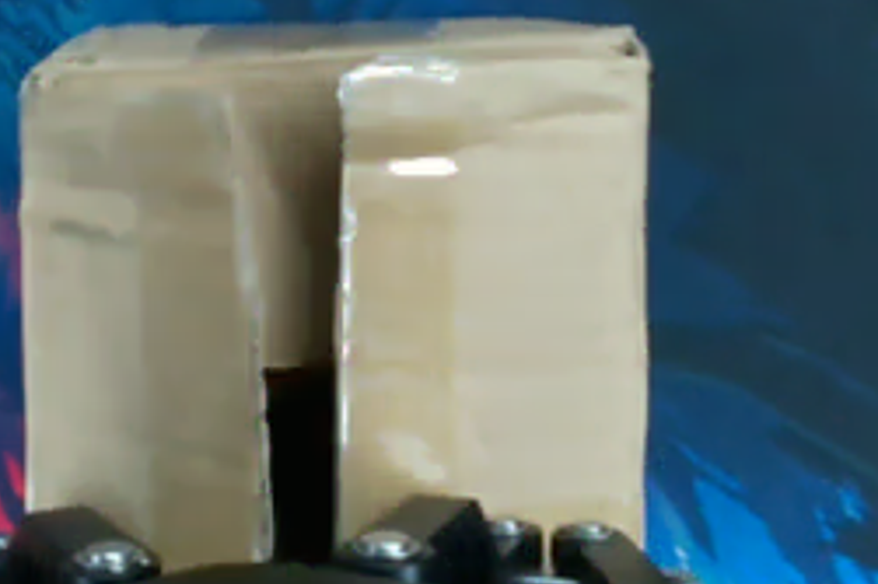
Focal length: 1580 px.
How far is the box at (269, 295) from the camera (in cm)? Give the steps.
Real size ~ 8.9 cm
Opposite edges: (27, 301), (643, 288)
Size in the image = sqrt((643 - 27)**2 + (301 - 288)**2) = 616 px
Depth = focal length * real size / size in the image = 1580 * 8.9 / 616 = 22.8 cm
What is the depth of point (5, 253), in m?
0.418
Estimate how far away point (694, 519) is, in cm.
42.4
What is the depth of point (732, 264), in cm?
41.9
